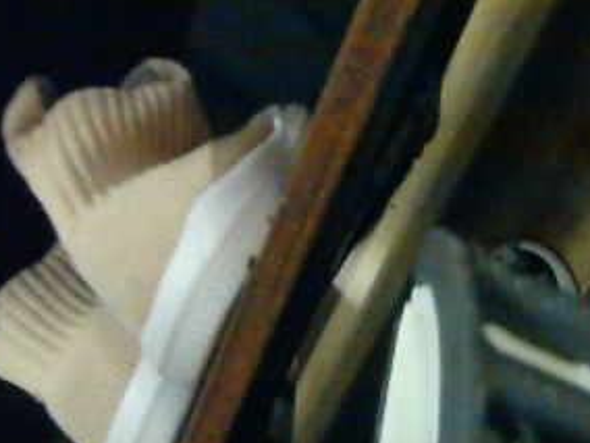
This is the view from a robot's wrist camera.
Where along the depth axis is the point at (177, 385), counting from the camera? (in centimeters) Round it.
It's 17cm away.
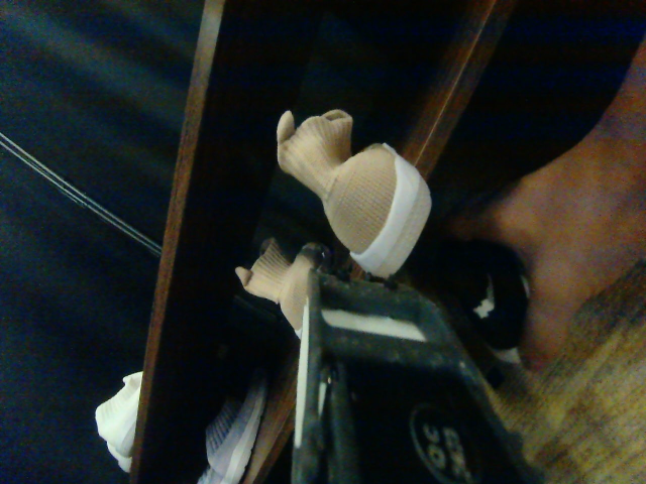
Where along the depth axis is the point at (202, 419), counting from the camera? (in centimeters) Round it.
It's 34cm away.
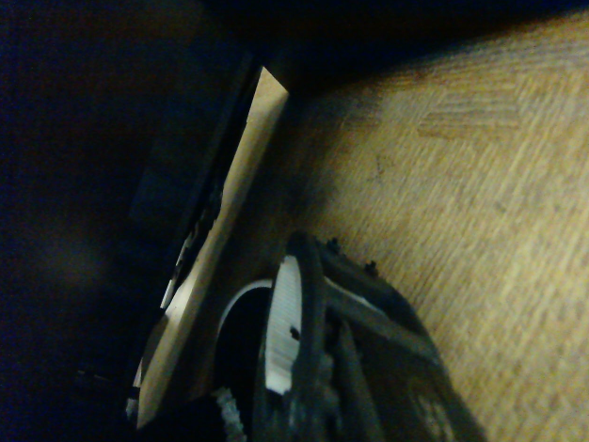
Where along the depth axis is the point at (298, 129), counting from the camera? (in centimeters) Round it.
It's 21cm away.
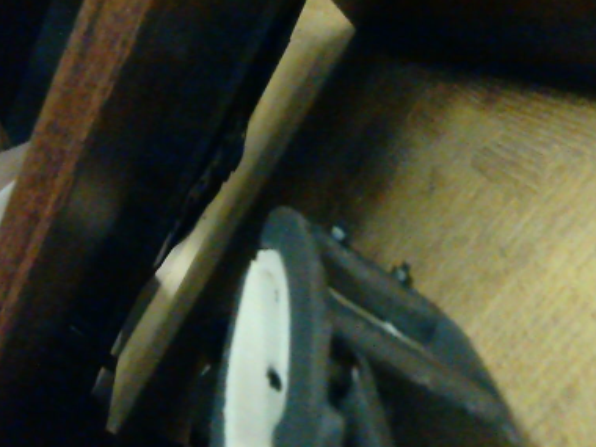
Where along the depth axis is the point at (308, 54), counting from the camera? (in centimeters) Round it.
It's 39cm away.
